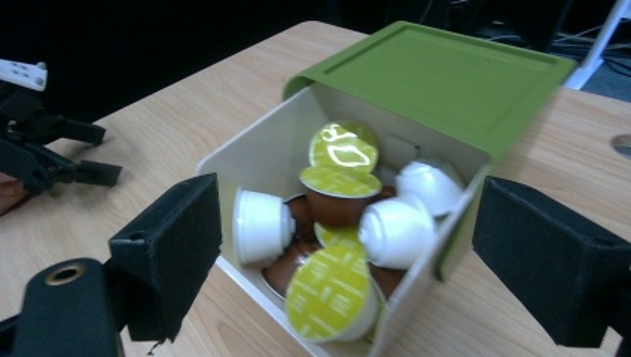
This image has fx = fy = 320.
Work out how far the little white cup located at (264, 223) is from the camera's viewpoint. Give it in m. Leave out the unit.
0.197
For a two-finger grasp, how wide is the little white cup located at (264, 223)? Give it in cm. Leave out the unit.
4.0
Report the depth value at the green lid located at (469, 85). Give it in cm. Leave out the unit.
20.8
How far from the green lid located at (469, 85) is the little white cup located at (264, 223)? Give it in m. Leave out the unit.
0.158
